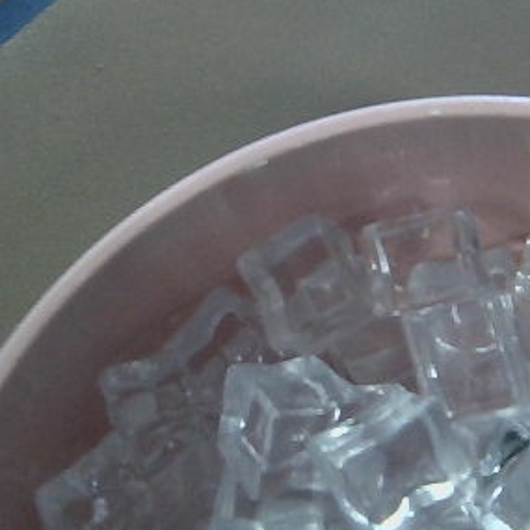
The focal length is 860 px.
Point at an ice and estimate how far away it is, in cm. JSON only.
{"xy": [465, 352], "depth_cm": 18.7}
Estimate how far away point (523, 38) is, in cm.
25.3
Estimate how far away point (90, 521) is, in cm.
18.6
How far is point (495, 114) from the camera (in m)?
0.148
